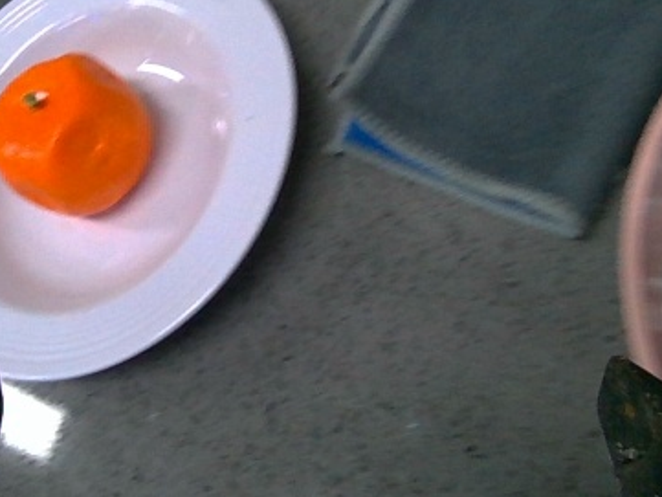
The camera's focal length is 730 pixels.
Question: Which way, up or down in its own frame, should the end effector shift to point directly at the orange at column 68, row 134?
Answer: down

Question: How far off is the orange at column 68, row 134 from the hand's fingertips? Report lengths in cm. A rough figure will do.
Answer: 24cm

